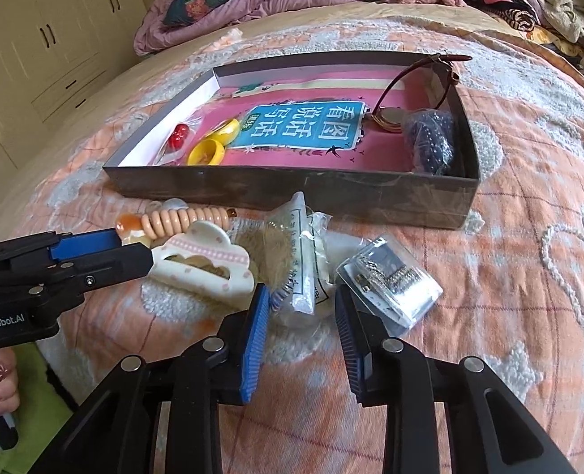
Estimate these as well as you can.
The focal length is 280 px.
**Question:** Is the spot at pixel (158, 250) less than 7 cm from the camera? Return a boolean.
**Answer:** False

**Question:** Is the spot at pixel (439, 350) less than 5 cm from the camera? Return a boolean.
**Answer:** False

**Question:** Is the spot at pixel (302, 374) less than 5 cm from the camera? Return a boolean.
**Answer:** False

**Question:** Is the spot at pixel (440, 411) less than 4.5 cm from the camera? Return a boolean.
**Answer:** False

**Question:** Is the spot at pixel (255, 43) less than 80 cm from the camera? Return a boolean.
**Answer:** True

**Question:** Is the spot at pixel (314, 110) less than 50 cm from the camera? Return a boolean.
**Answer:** True

